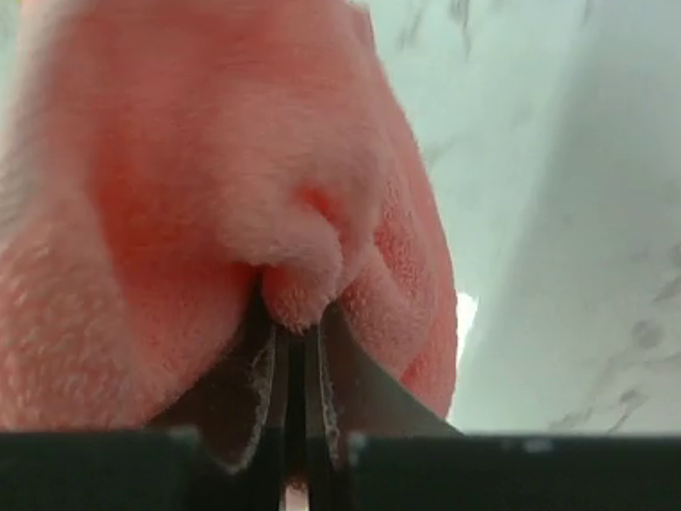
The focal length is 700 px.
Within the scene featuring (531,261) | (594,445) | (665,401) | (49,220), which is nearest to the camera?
(594,445)

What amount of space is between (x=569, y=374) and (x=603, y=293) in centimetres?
4.3

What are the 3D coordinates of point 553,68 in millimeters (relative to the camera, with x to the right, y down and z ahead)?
(115, -102, 377)

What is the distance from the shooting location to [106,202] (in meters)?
0.101

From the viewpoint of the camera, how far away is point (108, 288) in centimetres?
9.6

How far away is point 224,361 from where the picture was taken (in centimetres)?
10.1

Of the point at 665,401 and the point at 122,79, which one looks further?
the point at 665,401

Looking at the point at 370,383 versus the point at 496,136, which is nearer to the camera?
the point at 370,383

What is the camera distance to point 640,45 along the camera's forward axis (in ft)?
1.176

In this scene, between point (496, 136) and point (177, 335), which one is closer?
point (177, 335)

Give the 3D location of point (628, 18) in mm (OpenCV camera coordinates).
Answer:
(151, -124, 363)

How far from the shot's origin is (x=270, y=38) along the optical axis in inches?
4.52

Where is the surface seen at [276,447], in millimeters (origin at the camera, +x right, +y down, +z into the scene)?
(-6, 19, 70)

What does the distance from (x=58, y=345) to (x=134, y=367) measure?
11 millimetres

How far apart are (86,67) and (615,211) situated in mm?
308

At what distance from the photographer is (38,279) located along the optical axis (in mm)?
90

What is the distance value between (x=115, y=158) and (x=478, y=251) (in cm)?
30.0

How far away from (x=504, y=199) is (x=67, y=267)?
31.5cm

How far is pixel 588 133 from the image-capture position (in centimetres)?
36.4

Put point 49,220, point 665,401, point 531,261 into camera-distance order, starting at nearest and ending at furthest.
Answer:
point 49,220 → point 665,401 → point 531,261

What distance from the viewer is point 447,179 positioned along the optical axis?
0.395m

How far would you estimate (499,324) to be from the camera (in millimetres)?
372

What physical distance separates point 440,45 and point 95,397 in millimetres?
358
